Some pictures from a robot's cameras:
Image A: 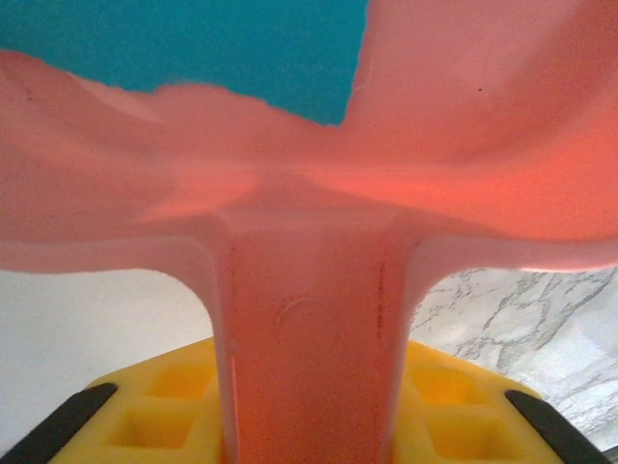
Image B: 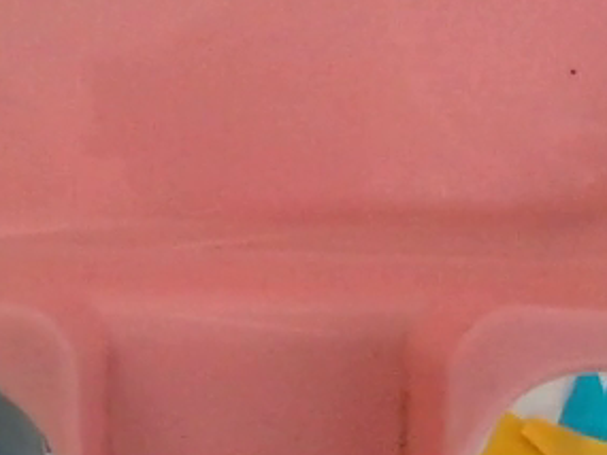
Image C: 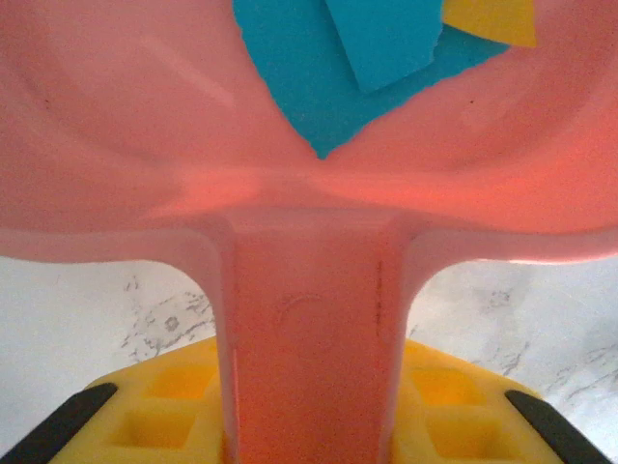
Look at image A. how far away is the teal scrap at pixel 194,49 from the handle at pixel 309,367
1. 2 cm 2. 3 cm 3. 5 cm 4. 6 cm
4
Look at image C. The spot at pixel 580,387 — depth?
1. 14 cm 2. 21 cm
1
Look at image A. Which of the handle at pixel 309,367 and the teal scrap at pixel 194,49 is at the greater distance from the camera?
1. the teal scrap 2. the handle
1
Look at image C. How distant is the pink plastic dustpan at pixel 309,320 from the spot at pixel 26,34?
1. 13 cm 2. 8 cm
2
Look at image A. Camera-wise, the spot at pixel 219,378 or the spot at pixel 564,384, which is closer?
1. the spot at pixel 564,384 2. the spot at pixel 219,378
2
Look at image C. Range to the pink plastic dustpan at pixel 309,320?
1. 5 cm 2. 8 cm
1
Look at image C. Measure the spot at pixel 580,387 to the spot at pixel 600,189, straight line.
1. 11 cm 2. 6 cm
1
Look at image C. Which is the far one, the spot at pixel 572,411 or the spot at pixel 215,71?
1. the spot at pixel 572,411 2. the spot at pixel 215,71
1
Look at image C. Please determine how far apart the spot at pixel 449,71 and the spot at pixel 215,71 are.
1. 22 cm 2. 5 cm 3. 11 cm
2
